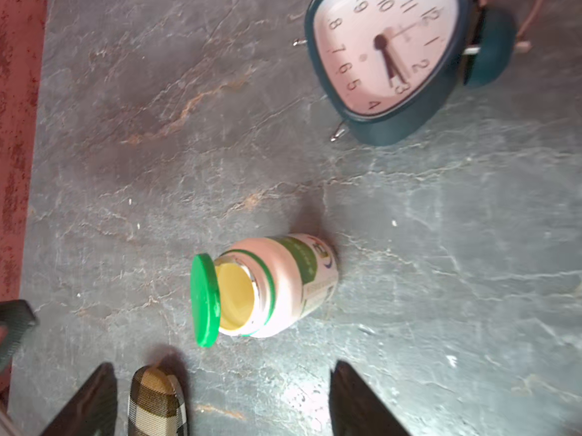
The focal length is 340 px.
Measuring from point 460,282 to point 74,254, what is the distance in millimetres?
405

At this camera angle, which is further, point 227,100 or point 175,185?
point 175,185

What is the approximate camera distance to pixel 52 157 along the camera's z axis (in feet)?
1.344

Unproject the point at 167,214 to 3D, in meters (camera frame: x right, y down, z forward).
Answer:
(-0.124, -0.003, 0.322)

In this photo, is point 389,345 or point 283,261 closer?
point 283,261

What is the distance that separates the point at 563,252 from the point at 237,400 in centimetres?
23.8

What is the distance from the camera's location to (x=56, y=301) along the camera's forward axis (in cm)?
40.1

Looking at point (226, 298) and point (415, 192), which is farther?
point (415, 192)

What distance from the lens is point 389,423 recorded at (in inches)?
3.13

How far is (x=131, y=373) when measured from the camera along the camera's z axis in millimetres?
342

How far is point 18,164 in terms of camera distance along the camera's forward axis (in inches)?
18.44

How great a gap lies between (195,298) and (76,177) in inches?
13.24

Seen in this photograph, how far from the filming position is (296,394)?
10.59 inches

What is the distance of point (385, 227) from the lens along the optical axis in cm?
24.3

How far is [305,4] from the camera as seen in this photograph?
0.262 metres

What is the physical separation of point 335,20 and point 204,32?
15.4 cm

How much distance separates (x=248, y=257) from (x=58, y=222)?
0.372 m

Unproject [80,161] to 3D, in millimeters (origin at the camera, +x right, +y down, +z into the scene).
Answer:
(-270, -67, 383)

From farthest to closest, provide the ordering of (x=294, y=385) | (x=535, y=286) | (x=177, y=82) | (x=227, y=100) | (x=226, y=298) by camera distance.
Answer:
(x=177, y=82) > (x=227, y=100) > (x=294, y=385) > (x=535, y=286) > (x=226, y=298)

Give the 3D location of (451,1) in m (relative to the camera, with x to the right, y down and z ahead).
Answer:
(0.077, -0.101, 0.180)

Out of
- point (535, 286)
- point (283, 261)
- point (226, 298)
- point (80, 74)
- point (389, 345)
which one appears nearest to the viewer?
point (226, 298)

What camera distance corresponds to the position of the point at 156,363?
1.076 feet

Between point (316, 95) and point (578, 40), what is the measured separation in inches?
5.45
